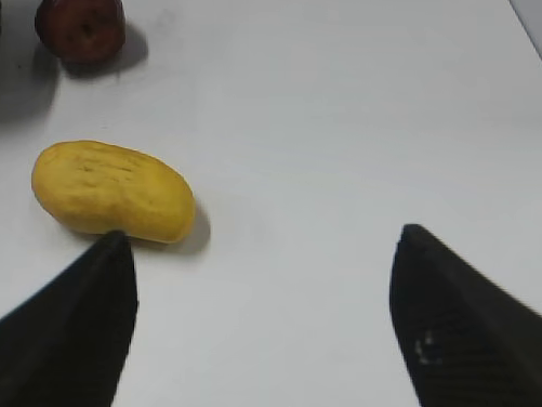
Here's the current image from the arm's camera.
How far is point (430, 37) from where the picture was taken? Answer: 50cm
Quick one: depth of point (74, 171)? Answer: 34cm
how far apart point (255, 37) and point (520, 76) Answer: 24cm
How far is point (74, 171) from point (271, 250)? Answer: 14cm
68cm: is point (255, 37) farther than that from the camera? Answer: no
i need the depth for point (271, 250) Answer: 38cm
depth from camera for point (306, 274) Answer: 37cm
